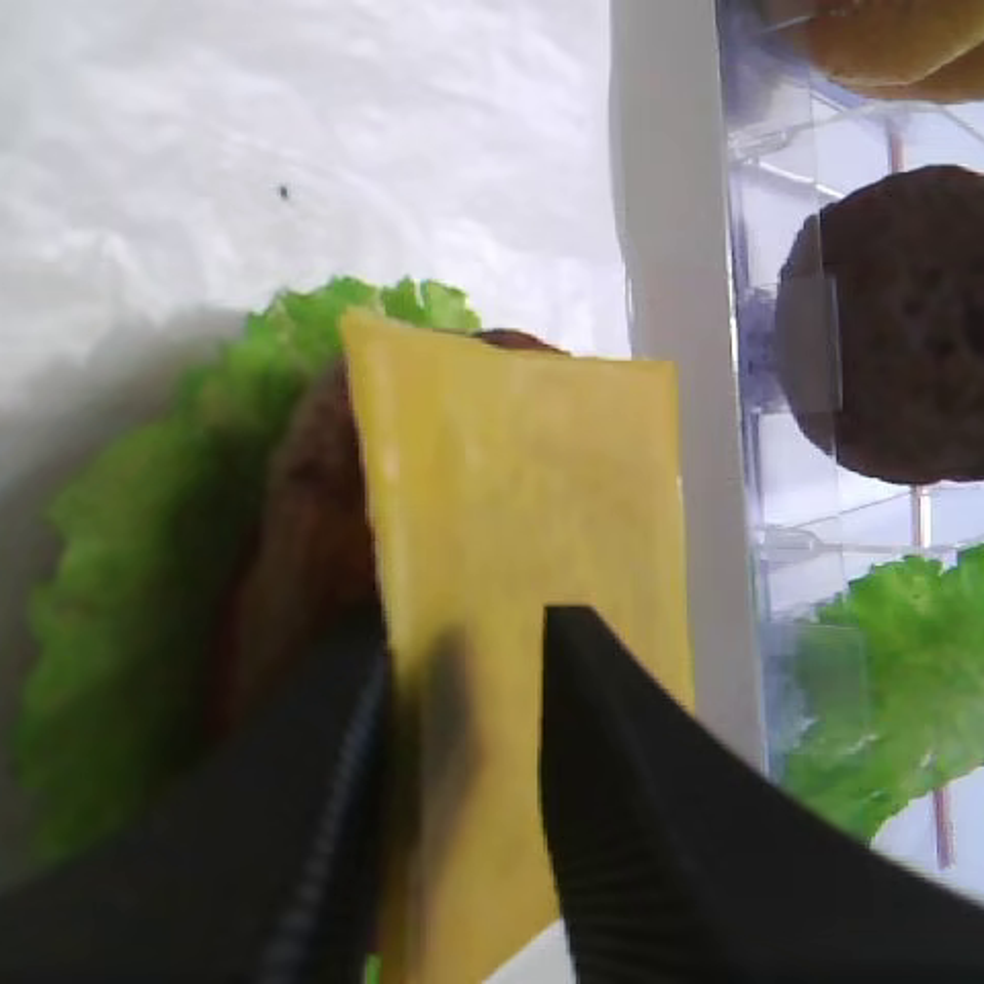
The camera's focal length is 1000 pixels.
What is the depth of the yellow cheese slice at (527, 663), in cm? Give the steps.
Real size ~ 7.8 cm
Endpoints: (509, 352), (543, 927)
Size in the image = sqrt((543 - 509)**2 + (927 - 352)**2) = 576 px
Distance from the camera = focal length * real size / size in the image = 1000 * 7.8 / 576 = 13.5 cm
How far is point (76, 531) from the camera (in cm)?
12.2
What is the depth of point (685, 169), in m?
0.251
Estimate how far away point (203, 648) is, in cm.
13.3
